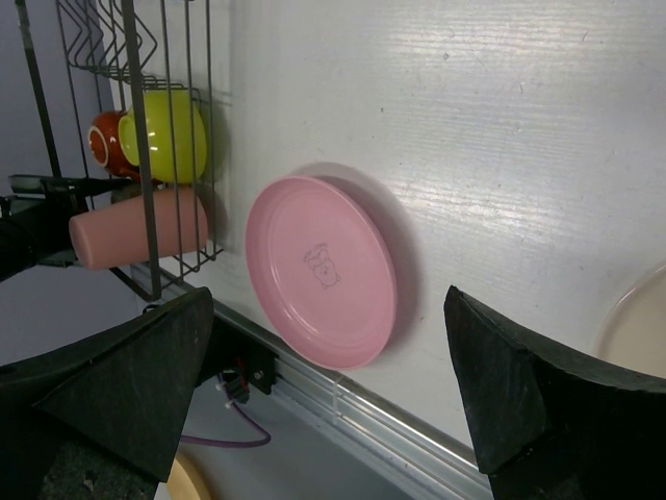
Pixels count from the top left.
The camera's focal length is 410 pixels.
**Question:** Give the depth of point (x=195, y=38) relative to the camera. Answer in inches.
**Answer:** 17.8

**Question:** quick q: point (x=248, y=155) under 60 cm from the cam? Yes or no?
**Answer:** Yes.

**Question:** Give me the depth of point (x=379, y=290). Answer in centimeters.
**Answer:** 38.0

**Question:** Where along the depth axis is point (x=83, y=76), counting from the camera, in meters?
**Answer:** 0.621

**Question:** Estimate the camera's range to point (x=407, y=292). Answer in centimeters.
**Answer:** 36.1

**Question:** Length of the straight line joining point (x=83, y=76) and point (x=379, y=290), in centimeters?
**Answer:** 57.9

